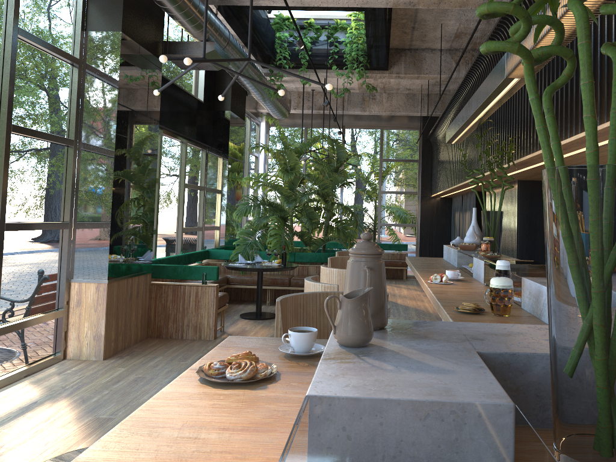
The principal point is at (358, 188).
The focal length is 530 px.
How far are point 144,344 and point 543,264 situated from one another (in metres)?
4.60

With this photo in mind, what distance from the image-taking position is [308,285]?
2.91 metres

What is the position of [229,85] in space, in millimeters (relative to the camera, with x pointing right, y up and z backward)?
(-1262, 999, -5202)

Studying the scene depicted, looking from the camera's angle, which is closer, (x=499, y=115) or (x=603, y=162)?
(x=603, y=162)

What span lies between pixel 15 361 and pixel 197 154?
487cm

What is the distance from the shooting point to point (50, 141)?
4.95 metres

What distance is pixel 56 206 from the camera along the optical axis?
5129mm

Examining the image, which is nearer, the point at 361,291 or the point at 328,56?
the point at 361,291

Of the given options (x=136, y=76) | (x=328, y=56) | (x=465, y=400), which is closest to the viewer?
(x=465, y=400)

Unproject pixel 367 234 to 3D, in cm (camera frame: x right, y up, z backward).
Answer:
(2, -11, -133)

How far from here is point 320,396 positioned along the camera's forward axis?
0.80 meters

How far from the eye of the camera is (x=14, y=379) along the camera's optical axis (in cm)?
451

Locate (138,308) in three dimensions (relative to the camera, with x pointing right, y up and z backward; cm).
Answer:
(-246, -135, -597)

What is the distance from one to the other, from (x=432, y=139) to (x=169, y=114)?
7075 mm

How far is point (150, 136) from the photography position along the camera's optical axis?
6141 mm

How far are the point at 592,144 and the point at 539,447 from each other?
49cm

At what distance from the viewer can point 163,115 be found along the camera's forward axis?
724 cm

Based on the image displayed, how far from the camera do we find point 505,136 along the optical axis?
5645mm

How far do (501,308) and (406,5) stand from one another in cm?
474

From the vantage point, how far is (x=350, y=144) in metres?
13.6

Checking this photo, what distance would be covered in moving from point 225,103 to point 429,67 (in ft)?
11.9

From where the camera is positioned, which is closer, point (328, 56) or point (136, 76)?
point (136, 76)

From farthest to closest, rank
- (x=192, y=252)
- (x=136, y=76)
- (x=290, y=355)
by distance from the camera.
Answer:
(x=192, y=252), (x=136, y=76), (x=290, y=355)
